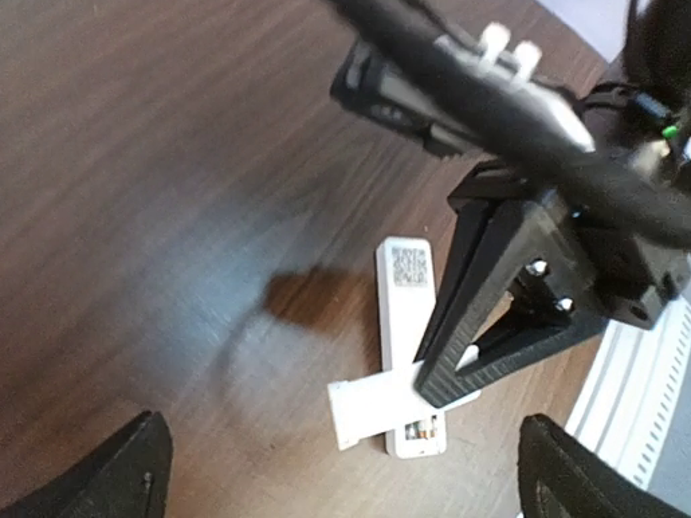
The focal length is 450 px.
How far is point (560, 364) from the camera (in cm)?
32.9
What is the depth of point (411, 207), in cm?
35.2
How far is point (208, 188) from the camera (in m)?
0.316
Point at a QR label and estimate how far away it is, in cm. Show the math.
Pixel: (409, 259)
Edges: (409, 248), (409, 286)
Apparent span = 286 - 248 = 38 px
Real span ~ 2.6 cm
Distance from the camera = focal length * real span / apparent span = 450 * 2.6 / 38 = 30.8 cm
